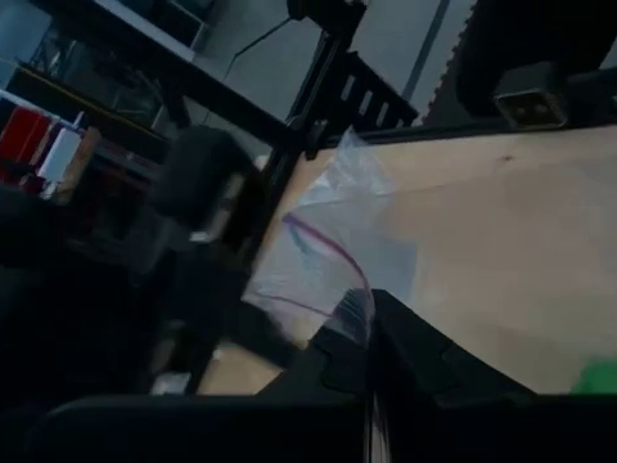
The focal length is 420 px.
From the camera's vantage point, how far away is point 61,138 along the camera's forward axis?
7.729 ft

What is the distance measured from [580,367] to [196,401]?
0.276 metres

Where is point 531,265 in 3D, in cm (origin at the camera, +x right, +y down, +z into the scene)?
(16.2, 2.5, 29.1)

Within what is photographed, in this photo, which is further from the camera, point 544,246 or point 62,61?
point 62,61

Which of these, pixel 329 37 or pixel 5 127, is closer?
pixel 329 37

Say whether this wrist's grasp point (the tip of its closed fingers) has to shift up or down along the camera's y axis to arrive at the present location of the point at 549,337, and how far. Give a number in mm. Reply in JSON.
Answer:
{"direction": "down", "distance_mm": 49}

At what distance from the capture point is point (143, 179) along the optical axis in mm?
3388

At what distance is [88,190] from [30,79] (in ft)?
4.095

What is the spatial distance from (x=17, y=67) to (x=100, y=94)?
2.155 feet

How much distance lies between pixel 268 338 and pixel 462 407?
0.122 m

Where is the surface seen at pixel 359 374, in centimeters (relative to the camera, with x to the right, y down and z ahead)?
(0.8, 2.2, 6.3)

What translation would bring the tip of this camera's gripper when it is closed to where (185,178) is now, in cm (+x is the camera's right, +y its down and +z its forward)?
(-6.6, -4.1, 6.0)

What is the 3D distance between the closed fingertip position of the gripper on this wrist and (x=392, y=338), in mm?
31

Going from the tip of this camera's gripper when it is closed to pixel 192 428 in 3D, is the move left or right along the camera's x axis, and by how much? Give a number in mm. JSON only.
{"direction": "left", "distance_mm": 27}

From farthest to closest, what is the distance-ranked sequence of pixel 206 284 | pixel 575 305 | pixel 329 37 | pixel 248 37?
1. pixel 248 37
2. pixel 329 37
3. pixel 575 305
4. pixel 206 284

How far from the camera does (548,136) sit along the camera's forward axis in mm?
322

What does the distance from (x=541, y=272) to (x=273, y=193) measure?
0.460 m

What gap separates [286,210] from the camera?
0.649 meters

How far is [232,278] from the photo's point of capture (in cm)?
17.2

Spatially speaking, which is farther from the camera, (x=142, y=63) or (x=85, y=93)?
(x=85, y=93)

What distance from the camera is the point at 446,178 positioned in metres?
0.396

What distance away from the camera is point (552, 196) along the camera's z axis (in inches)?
11.78

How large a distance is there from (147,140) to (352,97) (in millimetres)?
3455

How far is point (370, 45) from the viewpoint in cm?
222.0

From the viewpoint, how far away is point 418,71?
1762mm

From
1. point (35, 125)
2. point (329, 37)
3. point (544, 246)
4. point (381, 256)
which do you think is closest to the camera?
point (544, 246)

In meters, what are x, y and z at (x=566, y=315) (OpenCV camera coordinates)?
(0.167, 0.055, 0.257)
